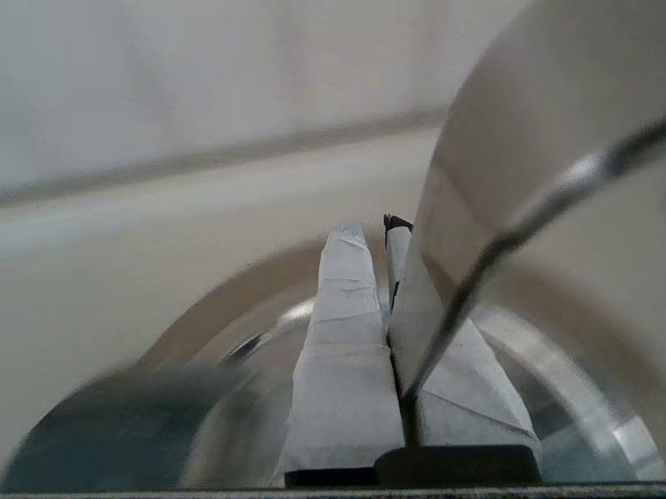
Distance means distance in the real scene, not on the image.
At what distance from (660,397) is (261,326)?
21.7 cm

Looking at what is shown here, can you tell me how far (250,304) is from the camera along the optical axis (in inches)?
10.16

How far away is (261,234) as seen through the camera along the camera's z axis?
286mm

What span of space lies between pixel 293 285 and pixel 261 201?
0.223ft

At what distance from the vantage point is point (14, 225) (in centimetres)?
29.2

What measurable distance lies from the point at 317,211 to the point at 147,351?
0.431ft

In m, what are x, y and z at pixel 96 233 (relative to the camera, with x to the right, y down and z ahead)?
(-0.155, -0.011, 0.294)

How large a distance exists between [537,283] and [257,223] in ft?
0.58

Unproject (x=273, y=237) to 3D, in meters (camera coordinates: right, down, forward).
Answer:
(-0.037, -0.008, 0.284)

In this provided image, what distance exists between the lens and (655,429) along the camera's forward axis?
0.739 feet

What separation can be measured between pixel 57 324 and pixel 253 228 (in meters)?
0.13

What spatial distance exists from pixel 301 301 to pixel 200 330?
58mm

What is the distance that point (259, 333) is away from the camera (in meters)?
0.25

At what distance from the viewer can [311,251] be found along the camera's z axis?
0.908 ft

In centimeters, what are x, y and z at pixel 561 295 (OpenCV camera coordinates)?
(13.5, 2.7, 26.0)

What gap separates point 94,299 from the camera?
270 mm

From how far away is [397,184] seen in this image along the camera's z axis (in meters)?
0.30

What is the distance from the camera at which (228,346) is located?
245 millimetres
